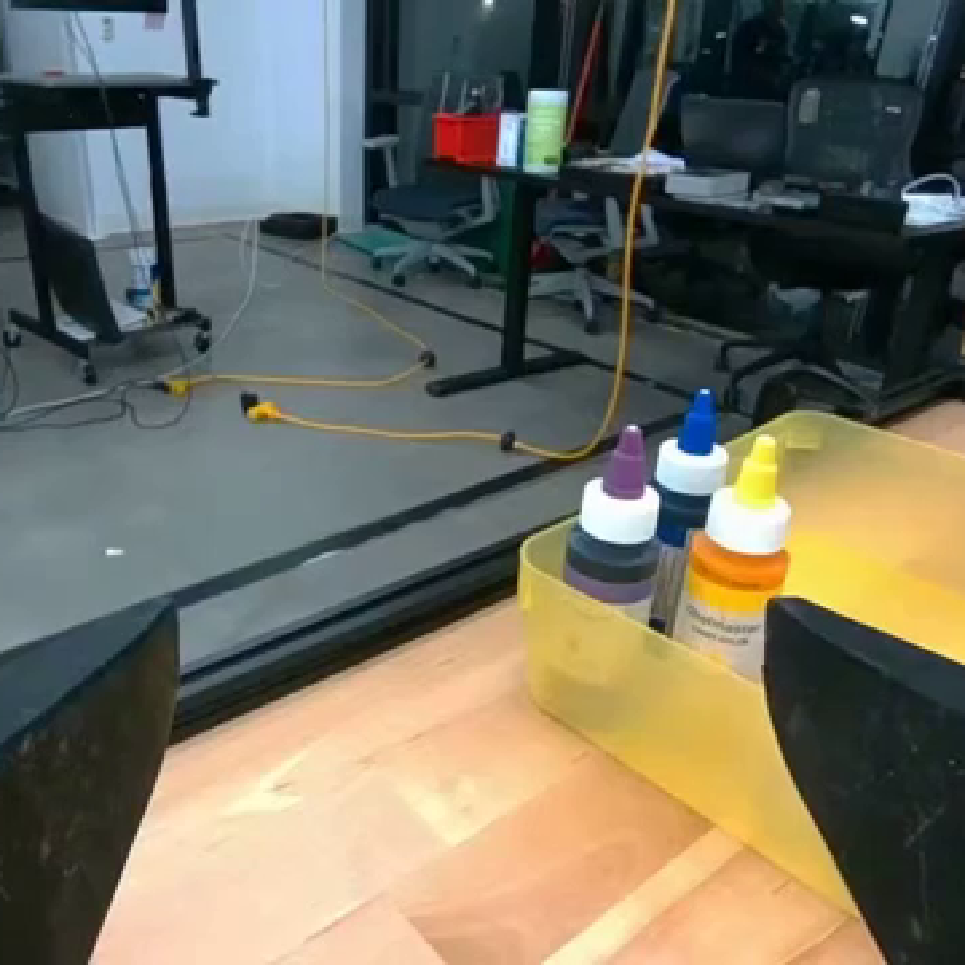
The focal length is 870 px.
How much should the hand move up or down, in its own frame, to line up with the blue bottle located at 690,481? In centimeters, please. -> Move the gripper 5.8cm down.
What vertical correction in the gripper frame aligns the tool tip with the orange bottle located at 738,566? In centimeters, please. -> Move 7.2cm down.
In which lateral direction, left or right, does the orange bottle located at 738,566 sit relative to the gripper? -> Right, that's it.
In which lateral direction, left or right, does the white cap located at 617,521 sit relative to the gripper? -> Right, that's it.
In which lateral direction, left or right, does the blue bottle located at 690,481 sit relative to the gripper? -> Right, that's it.
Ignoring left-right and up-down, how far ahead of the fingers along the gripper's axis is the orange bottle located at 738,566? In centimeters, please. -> It's 17.8cm.
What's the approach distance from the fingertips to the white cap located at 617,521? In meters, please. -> Estimated 0.191m.
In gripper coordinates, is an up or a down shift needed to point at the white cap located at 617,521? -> It's down.
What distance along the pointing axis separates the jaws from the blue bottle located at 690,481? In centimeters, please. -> 22.8cm or so.
